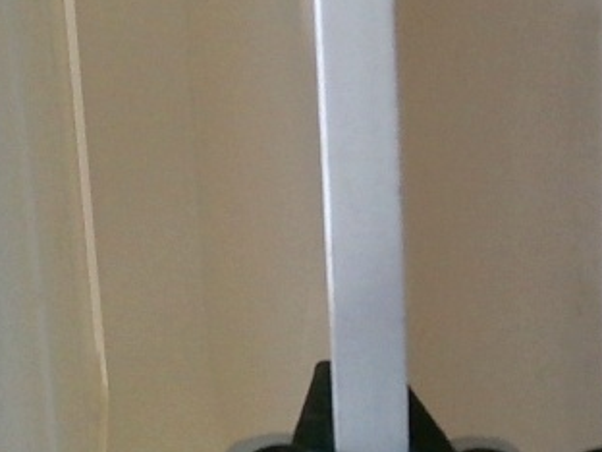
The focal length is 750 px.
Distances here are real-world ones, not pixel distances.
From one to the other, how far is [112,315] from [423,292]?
23.8 cm

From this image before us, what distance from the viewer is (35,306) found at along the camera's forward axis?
20.5 centimetres

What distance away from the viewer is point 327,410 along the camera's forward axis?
0.461 ft

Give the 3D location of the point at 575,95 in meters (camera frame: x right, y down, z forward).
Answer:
(0.059, -0.028, 0.152)

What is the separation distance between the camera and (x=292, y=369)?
0.769 ft

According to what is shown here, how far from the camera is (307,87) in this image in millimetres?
157

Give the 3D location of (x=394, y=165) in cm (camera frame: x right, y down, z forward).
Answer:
(1.4, -0.9, 11.4)

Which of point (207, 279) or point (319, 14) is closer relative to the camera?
point (319, 14)

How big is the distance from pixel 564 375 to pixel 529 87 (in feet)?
0.222

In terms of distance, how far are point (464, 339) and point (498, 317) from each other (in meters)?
0.023

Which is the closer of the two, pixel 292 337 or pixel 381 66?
pixel 381 66

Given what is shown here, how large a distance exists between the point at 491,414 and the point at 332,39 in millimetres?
136

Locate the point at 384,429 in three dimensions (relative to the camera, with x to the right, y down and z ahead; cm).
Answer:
(1.4, 3.2, 12.3)

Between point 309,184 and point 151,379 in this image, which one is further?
point 151,379

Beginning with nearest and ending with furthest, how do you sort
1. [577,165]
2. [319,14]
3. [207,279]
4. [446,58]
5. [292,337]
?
[319,14]
[577,165]
[446,58]
[292,337]
[207,279]

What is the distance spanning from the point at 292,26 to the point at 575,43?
0.070 meters

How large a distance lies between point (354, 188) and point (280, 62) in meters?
0.098

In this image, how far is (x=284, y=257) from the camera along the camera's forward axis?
229 mm

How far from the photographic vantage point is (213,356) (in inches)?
16.36

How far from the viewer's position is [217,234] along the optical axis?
0.371 m

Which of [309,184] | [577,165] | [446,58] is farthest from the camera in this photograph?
[446,58]

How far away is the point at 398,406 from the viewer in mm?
122

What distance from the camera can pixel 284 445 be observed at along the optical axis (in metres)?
0.130
